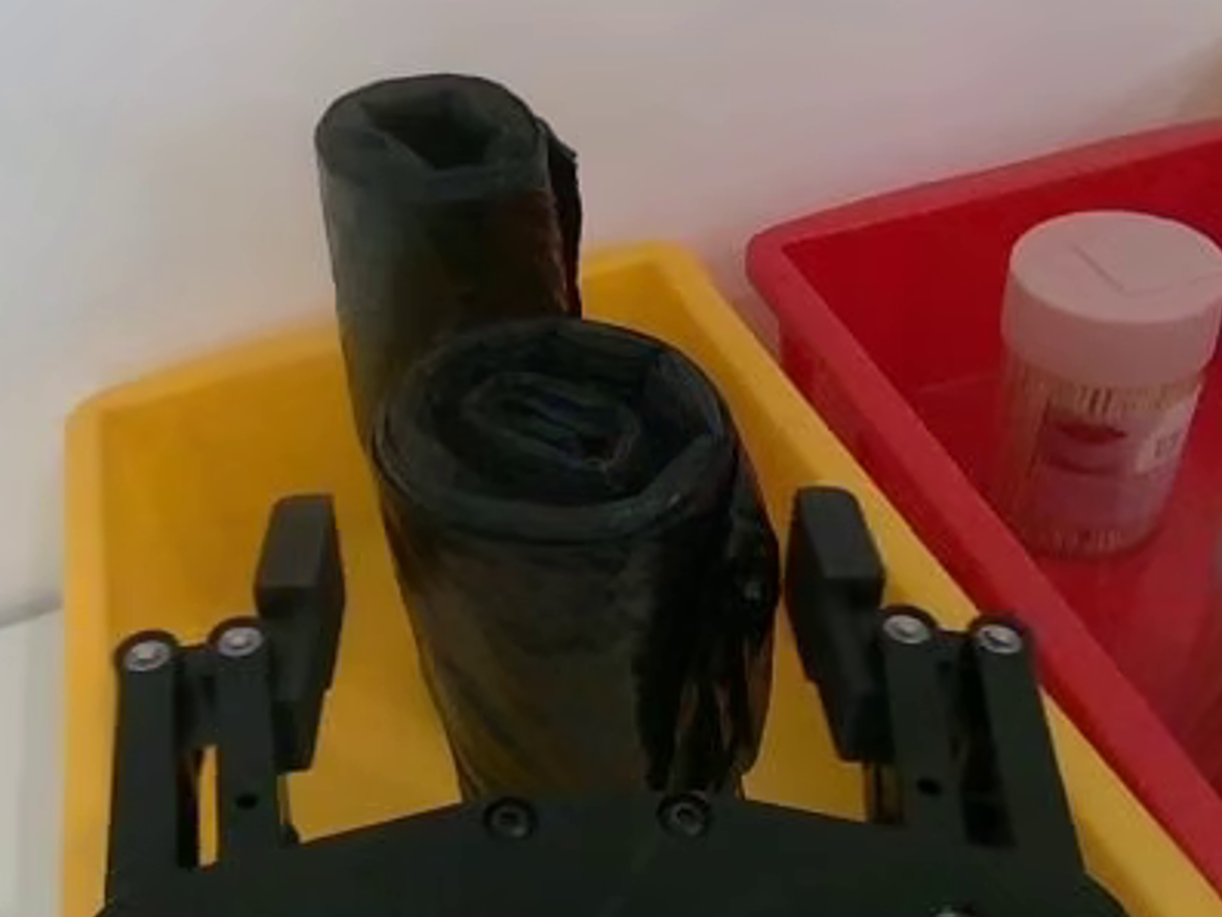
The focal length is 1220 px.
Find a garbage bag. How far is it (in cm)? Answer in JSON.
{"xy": [583, 546], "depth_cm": 14.4}
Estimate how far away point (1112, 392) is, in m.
0.296
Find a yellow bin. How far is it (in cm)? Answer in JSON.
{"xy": [180, 460], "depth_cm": 33.7}
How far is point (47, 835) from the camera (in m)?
0.311
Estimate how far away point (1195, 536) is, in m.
0.338
